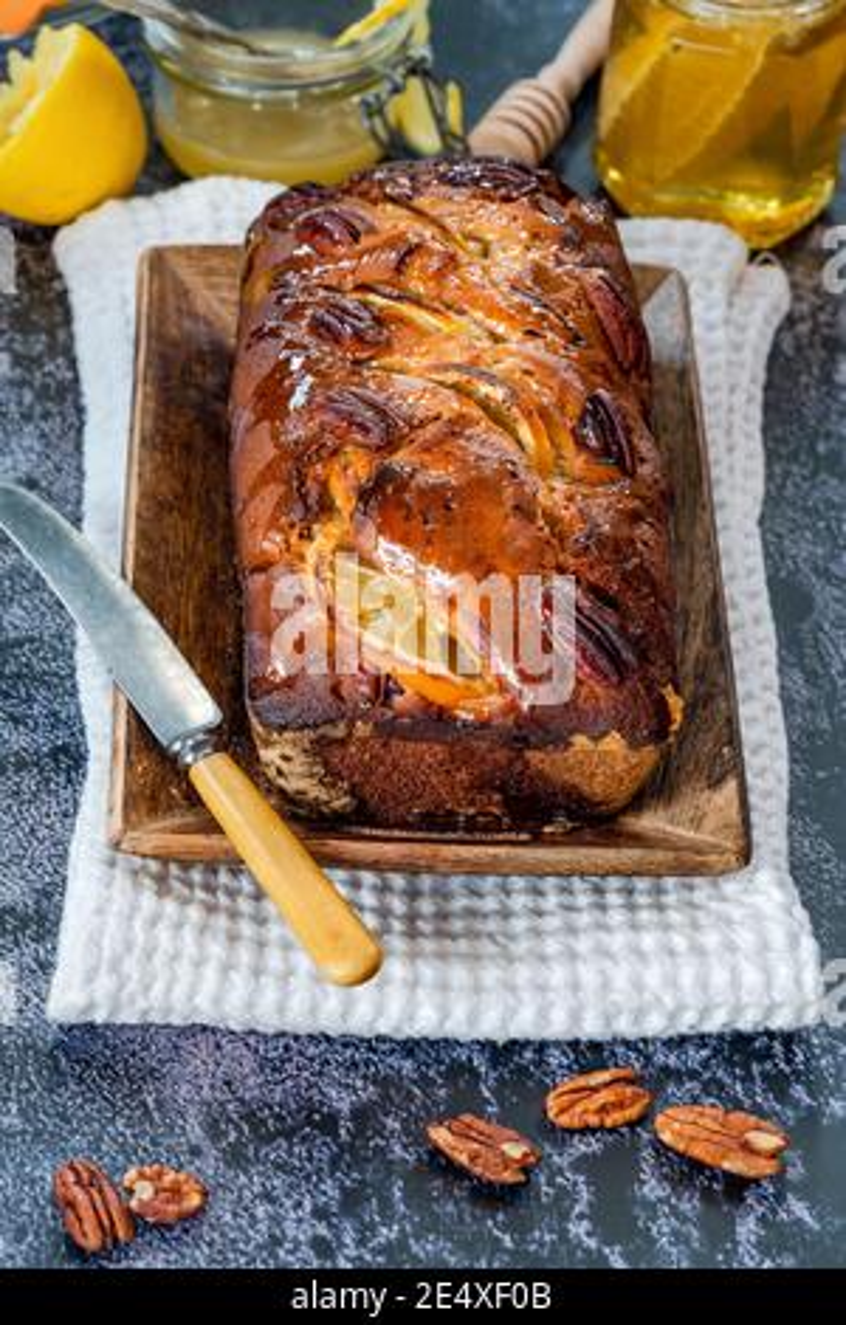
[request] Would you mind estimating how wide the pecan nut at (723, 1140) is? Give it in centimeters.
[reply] 1.6
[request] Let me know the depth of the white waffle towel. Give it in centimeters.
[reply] 87.1
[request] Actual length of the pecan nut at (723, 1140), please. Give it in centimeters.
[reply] 3.6
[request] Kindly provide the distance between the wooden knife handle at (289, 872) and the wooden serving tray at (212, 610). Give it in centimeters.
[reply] 12.0
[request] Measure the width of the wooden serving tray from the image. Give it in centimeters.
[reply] 20.8
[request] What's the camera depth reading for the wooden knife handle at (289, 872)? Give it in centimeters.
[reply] 81.4
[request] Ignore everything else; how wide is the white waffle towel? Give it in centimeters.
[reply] 25.2
